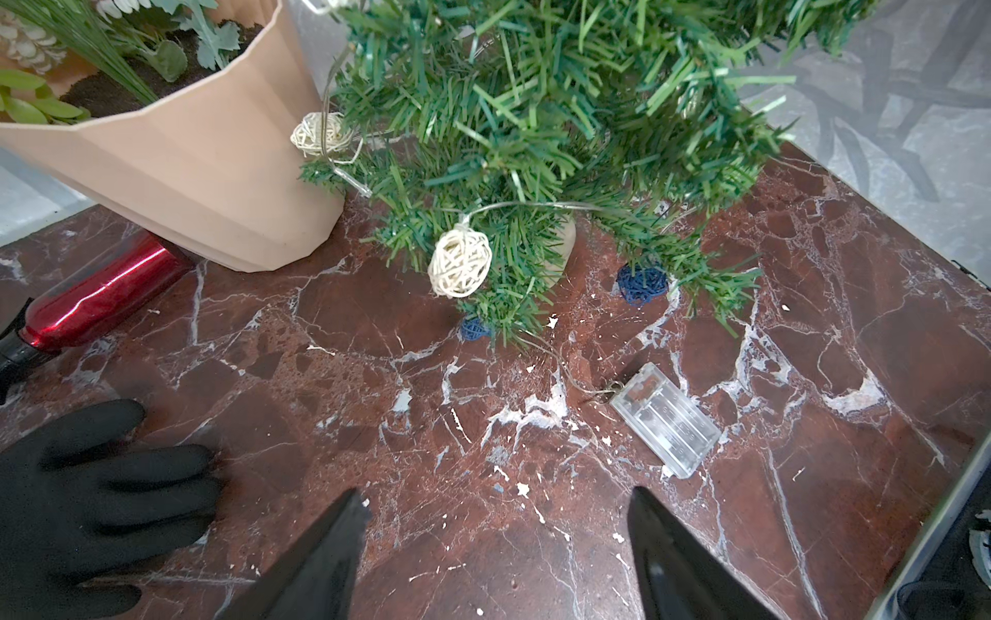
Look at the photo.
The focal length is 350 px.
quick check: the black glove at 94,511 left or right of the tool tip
left

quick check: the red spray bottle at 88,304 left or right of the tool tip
left

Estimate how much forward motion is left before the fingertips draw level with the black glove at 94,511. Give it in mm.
97 millimetres

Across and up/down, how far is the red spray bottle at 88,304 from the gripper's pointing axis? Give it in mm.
left 346 millimetres / down 42 millimetres

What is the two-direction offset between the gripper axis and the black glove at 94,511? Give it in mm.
left 284 millimetres / down 144 millimetres

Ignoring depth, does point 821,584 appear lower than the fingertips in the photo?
yes

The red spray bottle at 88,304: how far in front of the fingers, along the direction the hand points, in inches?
8.0 inches

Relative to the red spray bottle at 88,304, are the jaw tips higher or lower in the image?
lower

